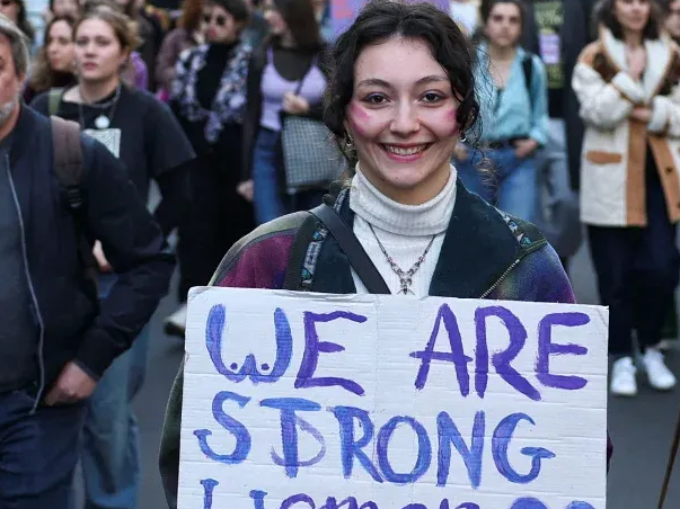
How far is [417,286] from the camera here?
10.0 ft

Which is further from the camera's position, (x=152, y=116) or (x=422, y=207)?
(x=152, y=116)

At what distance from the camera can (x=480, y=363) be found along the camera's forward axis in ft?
9.36

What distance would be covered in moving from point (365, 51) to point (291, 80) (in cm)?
662

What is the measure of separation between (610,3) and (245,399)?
20.8ft

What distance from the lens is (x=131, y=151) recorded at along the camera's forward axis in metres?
6.84

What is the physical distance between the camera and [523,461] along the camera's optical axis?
287 cm

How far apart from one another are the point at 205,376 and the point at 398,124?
0.52m

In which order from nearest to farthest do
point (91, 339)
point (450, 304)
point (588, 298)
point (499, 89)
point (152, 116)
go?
point (450, 304) < point (91, 339) < point (152, 116) < point (499, 89) < point (588, 298)

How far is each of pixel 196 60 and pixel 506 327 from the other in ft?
26.0

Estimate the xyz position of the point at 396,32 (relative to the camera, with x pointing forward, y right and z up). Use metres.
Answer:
(3.07, 0.10, 0.38)

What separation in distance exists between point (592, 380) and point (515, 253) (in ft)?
1.03

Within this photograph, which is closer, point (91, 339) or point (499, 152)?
point (91, 339)

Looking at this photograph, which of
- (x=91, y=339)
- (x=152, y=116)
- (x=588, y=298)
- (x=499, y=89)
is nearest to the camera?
(x=91, y=339)

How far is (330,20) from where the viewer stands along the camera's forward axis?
14276 millimetres

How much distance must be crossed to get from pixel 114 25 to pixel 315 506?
177 inches

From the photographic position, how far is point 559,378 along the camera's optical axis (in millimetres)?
2853

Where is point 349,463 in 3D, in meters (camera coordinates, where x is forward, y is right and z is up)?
(2.87, 0.01, -0.33)

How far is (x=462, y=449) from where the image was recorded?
2.87 meters

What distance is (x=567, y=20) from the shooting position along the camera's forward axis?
34.9 feet

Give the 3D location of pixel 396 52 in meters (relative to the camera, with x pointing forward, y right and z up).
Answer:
(3.06, 0.09, 0.34)

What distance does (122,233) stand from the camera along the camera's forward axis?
4.86 m

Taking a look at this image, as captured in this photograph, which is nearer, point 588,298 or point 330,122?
point 330,122
